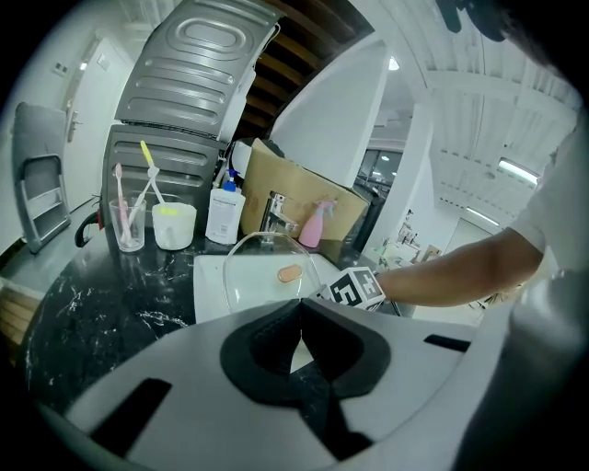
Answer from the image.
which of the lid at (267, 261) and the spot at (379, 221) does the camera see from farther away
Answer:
the spot at (379, 221)
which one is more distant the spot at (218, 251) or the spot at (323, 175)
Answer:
the spot at (323, 175)
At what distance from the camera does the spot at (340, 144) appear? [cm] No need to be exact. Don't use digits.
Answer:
ninety-eight centimetres
